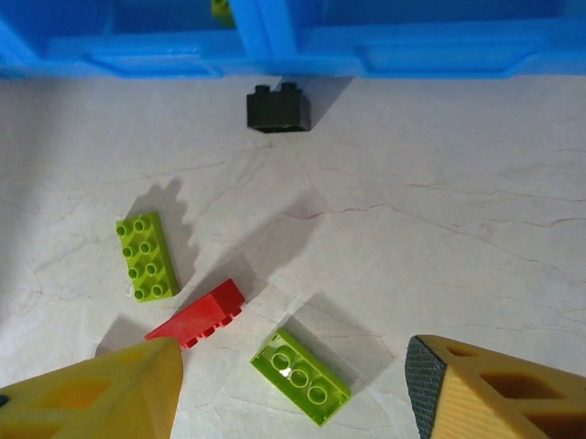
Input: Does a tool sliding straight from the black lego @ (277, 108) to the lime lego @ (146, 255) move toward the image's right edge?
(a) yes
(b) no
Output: b
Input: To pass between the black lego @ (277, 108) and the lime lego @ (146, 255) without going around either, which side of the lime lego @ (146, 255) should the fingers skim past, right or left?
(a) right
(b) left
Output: a
